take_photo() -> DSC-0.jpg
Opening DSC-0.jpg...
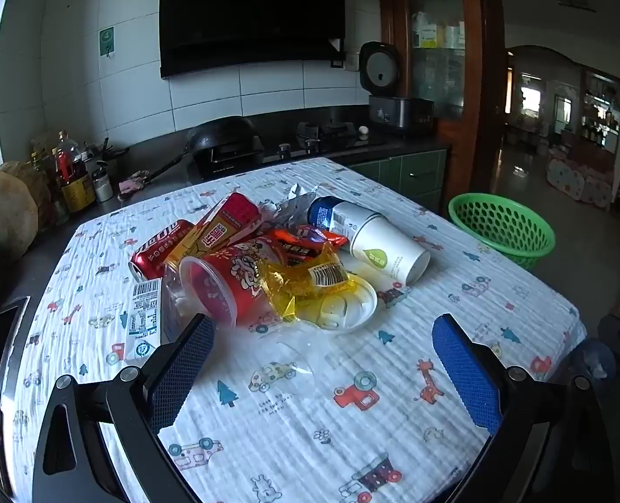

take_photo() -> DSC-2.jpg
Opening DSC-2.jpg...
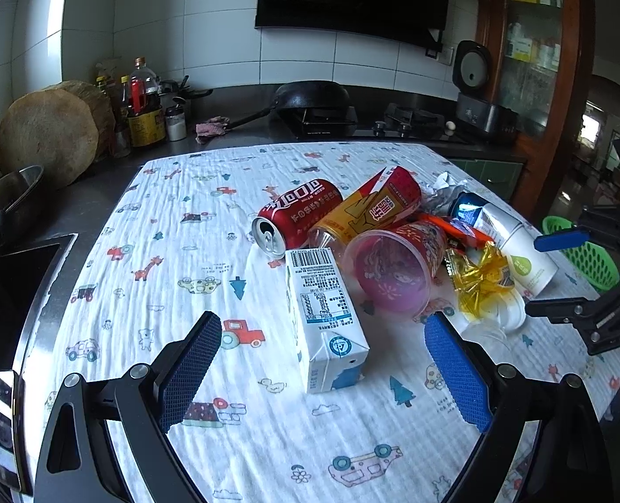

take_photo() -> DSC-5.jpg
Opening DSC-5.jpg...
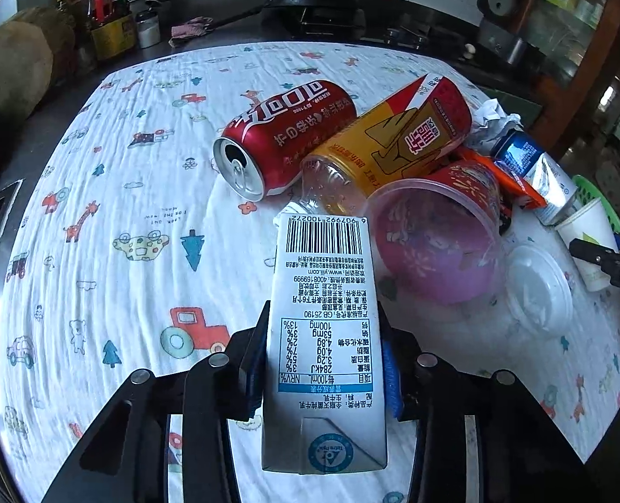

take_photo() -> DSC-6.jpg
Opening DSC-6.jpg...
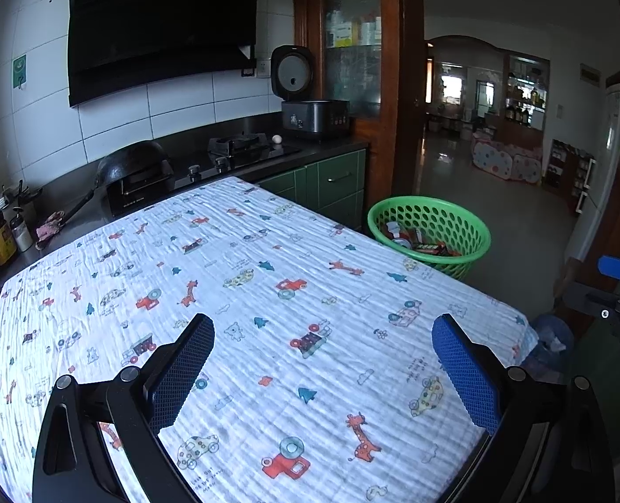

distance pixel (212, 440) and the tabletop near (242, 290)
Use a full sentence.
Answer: In the real scene, pixel (212, 440) and the tabletop near (242, 290) are separated by 20.8 centimeters, point to point.
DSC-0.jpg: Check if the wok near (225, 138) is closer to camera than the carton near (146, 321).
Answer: No
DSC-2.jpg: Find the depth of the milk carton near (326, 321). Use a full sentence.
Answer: The milk carton near (326, 321) lies at roughly 18.4 centimeters from the camera.
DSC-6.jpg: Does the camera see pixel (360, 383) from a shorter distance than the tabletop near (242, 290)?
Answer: Yes
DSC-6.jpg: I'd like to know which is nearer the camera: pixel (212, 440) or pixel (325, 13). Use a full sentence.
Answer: Of pixel (212, 440) and pixel (325, 13), the lower depth value goes to pixel (212, 440).
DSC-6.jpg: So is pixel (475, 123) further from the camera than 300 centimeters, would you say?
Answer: Yes
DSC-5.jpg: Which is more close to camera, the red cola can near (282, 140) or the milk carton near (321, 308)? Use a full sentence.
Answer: Between the red cola can near (282, 140) and the milk carton near (321, 308), the one closer to the camera is the milk carton.
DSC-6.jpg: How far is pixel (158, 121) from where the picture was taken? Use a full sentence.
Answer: The scene depth at pixel (158, 121) is 97.6 centimeters.
